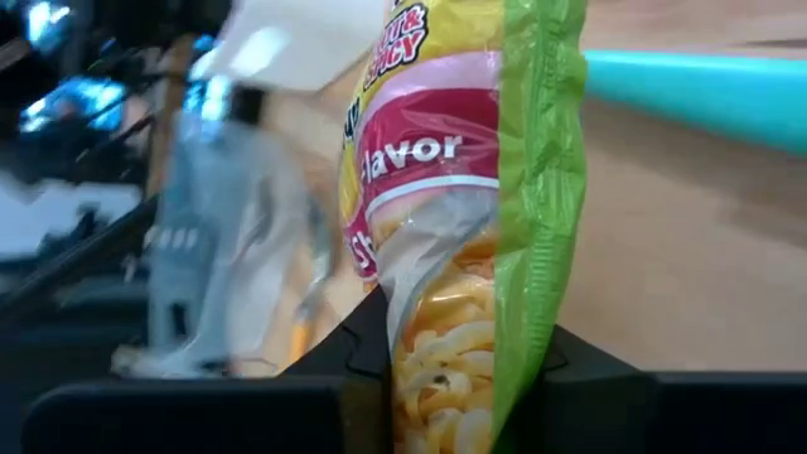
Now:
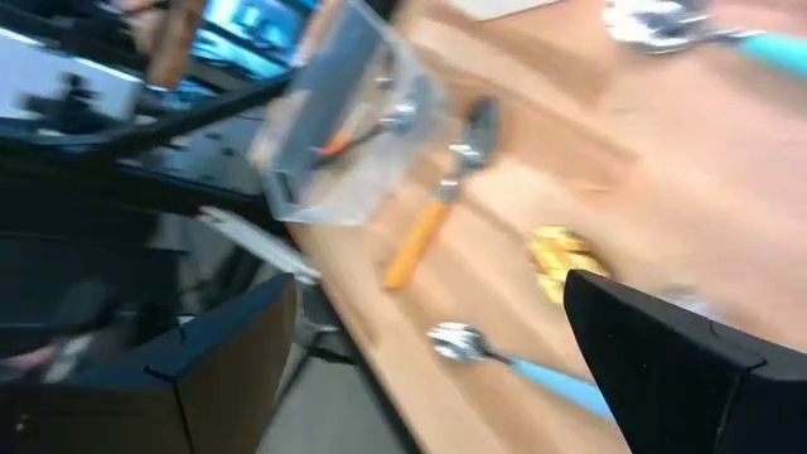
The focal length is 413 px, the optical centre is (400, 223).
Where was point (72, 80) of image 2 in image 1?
[90, 210]
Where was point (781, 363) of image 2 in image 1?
on the gripper
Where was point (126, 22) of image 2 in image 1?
[123, 146]
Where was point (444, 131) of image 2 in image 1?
[307, 230]
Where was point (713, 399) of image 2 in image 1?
on the gripper
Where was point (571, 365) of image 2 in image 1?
out of view
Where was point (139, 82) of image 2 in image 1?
[141, 199]
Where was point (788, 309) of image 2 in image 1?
out of view
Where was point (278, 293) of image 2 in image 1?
on the gripper
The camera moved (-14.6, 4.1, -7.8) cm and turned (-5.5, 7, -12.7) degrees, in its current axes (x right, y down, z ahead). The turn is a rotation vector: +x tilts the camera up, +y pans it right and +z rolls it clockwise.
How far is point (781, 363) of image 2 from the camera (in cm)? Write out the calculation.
Match in image 1: it moves with the camera, so can't triangulate
Depth by eye ≈ 6.0 cm
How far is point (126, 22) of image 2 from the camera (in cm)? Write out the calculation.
Match in image 1: (123, 146)
Lens distortion: small
Corrected for the turn = (123, 146) rotated by (5.5, -7, 12.7) degrees = (65, 21)
Shift in x = 65 - 126 = -61 px
Pixels from centre = 65 - 400 = -335 px
Depth = (focal length * move right - pixels from centre * move ahead) / shift = (413 * (-14.6) - (-335) * (-7.8)) / (-61) = (-6029.8 - 2613) / (-61) = -8642.8 / (-61) = 141.7 cm
